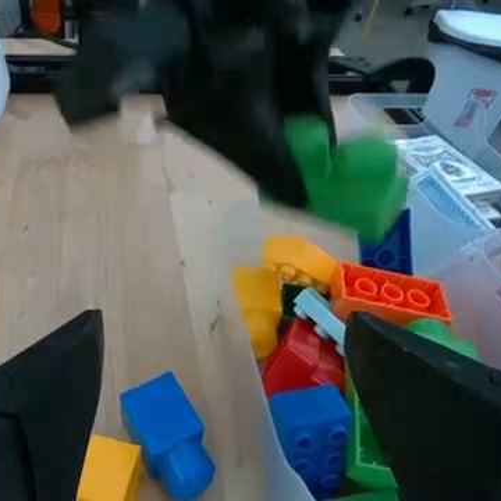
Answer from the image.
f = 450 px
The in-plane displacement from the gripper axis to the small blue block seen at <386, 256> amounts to 4.7 inches to the right and 2.0 inches down.
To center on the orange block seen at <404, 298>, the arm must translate right.
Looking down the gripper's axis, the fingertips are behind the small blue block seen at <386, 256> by 7.1 inches.
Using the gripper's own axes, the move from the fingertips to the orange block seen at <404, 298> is 4.7 inches to the right, 2.6 inches down and 5.8 inches forward.
